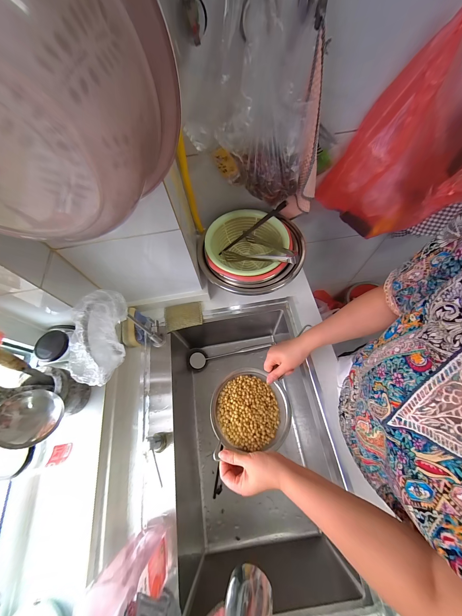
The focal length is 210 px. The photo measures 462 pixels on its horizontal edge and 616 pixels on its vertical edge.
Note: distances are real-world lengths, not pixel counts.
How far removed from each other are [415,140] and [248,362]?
2.533 feet

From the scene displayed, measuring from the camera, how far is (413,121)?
1.549 ft

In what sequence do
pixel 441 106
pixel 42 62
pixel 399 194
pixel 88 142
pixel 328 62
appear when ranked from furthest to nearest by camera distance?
pixel 399 194
pixel 441 106
pixel 328 62
pixel 88 142
pixel 42 62

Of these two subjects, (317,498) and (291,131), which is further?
(291,131)

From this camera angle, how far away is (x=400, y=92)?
0.456 m

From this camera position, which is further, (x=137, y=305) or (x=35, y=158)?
(x=137, y=305)

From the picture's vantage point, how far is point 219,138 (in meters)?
0.475

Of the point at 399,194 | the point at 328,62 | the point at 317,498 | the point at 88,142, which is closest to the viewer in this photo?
the point at 88,142

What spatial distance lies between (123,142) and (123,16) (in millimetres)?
91

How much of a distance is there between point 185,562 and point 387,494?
0.567m

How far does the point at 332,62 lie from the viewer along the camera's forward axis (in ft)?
1.288

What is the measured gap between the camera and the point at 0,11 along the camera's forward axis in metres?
0.120

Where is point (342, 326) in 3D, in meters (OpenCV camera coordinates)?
(0.236, 0.039, 0.452)

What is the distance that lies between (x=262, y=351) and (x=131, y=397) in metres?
0.462

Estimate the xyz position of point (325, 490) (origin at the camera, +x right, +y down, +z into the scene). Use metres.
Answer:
(0.150, 0.290, 0.339)

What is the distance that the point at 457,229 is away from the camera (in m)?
0.250

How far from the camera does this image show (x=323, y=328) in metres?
0.469

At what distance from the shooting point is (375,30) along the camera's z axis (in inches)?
14.59

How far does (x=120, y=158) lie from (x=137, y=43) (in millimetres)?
99

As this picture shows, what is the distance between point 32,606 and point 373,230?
1183 millimetres

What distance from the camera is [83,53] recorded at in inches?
5.62

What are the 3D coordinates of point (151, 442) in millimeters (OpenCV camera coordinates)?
(-178, 302, 481)

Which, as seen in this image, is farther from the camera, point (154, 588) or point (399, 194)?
point (399, 194)
